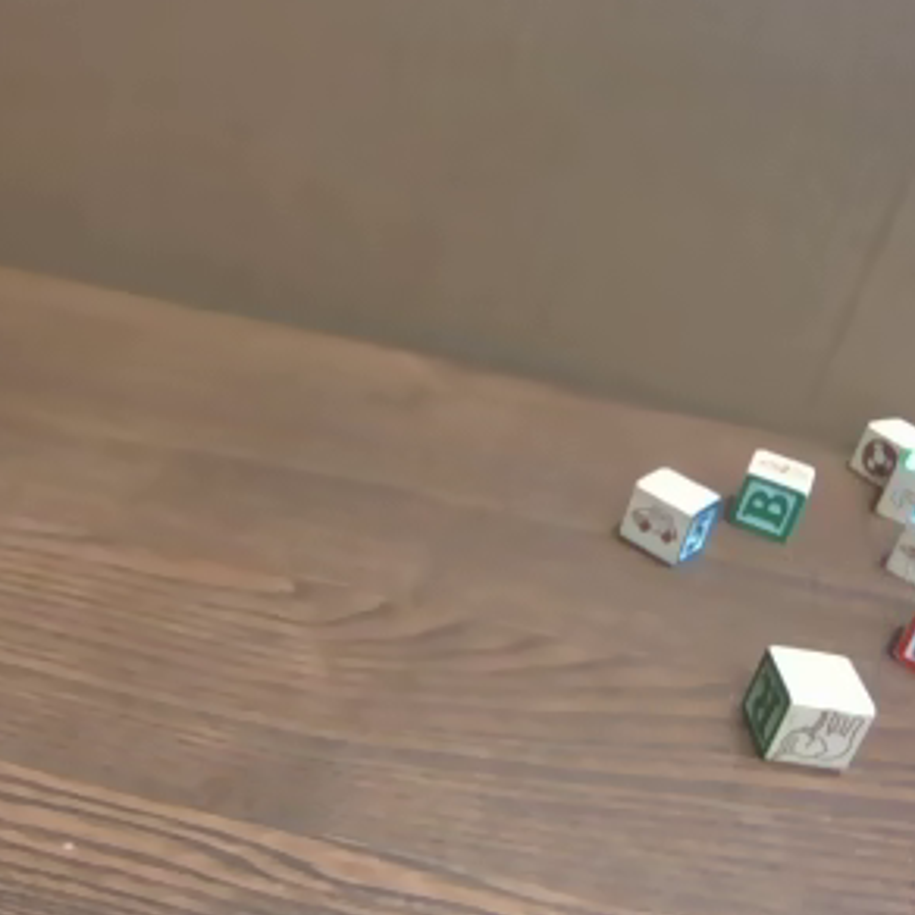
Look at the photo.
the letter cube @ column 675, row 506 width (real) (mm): 38
